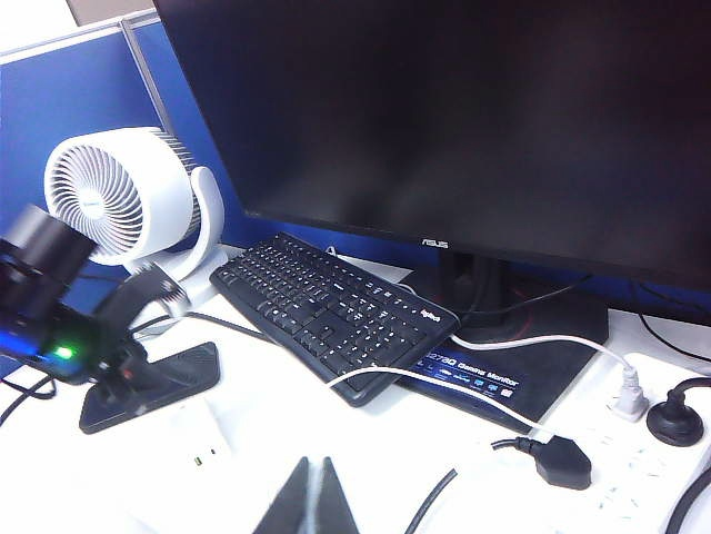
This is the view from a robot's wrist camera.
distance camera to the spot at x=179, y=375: 0.623 meters
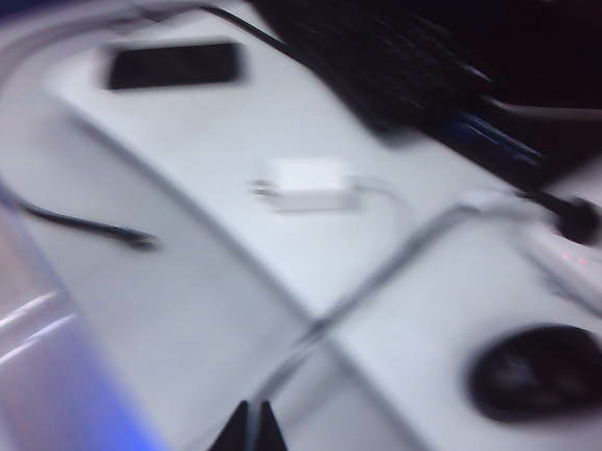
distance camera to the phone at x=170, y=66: 0.570 meters
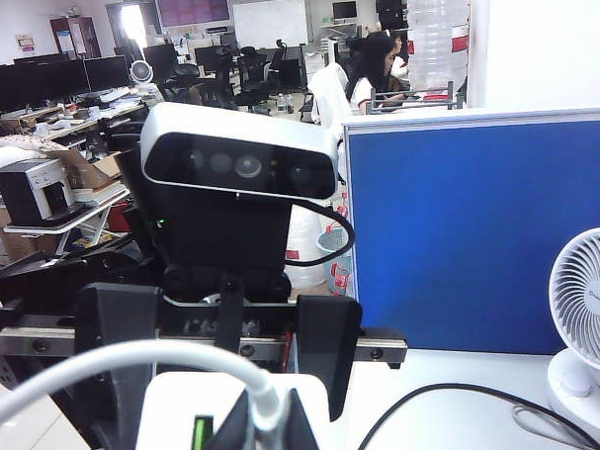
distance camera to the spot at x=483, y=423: 0.634 meters
